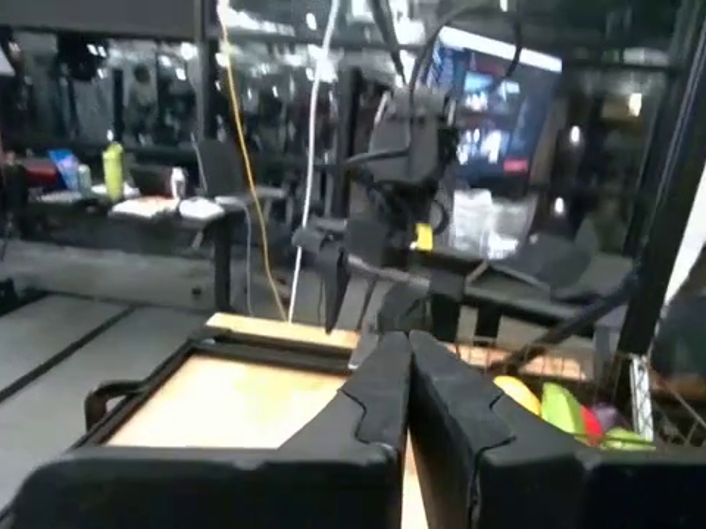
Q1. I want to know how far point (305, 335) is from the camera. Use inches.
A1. About 37.2 inches.

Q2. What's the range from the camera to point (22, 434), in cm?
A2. About 184.2 centimeters.

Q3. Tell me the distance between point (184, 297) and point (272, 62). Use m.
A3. About 1.759 meters.

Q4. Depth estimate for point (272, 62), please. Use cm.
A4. About 340.0 centimeters.

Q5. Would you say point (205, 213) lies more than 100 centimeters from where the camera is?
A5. Yes.

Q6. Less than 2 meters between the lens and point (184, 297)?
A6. No.

